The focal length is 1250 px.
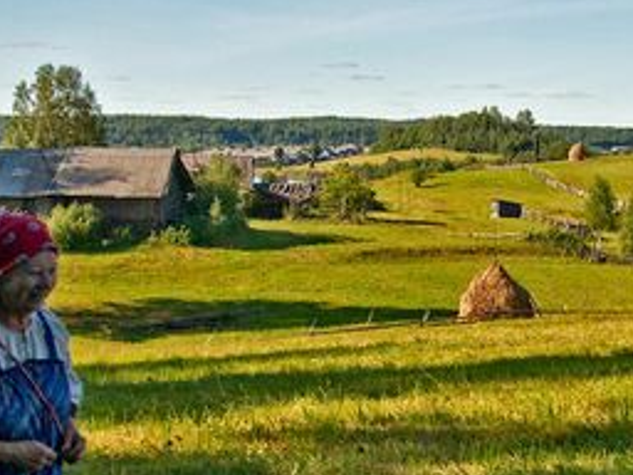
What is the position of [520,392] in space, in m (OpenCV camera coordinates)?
(2.42, 1.85, 14.77)

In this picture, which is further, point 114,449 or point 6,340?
point 114,449

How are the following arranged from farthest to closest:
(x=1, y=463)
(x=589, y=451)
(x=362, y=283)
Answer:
(x=362, y=283)
(x=589, y=451)
(x=1, y=463)

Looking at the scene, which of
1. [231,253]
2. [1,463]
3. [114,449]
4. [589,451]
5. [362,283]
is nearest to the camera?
[1,463]

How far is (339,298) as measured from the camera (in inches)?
2256

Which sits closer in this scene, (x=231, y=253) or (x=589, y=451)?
(x=589, y=451)

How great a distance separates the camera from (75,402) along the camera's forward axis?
662cm

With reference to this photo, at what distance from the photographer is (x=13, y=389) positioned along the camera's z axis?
6.29 meters

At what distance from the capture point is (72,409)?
21.7 ft

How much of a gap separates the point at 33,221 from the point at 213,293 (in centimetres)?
5458

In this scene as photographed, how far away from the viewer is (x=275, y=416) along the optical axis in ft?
47.2

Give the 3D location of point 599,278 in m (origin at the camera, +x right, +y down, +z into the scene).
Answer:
(13.93, 2.00, 60.85)

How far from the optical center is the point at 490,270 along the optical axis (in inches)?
1483

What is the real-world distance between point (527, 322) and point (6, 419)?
27172mm

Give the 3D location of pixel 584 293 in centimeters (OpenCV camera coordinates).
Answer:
(1209, 251, 5581)

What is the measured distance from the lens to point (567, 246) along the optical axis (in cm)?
7717

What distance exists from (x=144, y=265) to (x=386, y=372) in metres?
52.2

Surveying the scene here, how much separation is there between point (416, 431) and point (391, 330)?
21.2 meters

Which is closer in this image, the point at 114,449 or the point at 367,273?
the point at 114,449

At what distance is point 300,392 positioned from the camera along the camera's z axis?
54.6ft

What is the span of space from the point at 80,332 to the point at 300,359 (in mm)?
31355

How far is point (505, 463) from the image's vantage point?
1119 centimetres

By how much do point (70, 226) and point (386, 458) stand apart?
67.7 m
